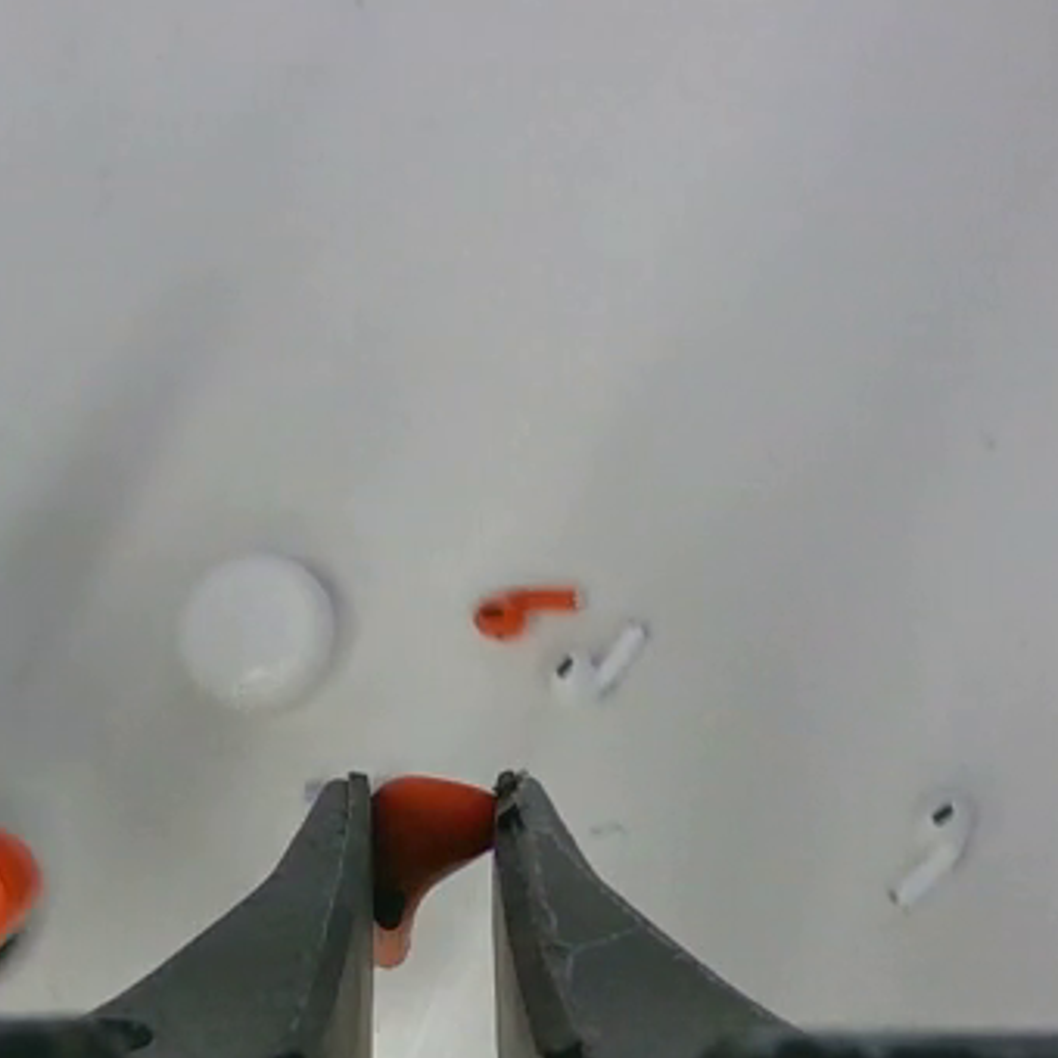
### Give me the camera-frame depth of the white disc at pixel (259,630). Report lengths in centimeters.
I'd say 36.5 centimeters.

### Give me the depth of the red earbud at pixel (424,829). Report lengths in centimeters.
I'd say 13.9 centimeters.

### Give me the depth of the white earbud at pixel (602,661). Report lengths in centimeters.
I'd say 35.2 centimeters.

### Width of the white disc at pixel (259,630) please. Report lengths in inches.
It measures about 1.9 inches.

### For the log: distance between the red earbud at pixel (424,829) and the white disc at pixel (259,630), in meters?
My estimate is 0.234 meters.

